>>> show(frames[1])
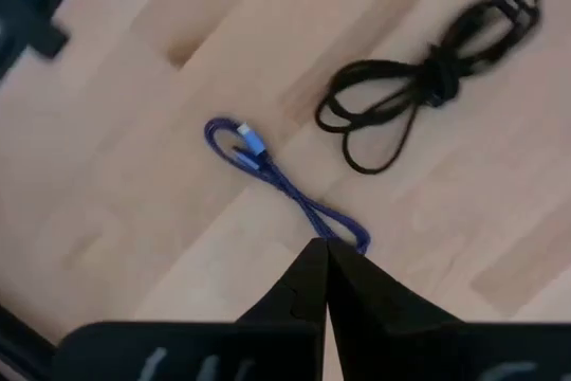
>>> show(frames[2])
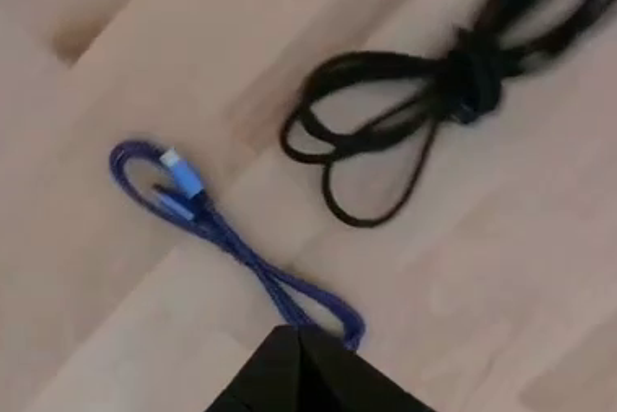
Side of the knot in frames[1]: right.
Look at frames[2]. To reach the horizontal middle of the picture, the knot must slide left.
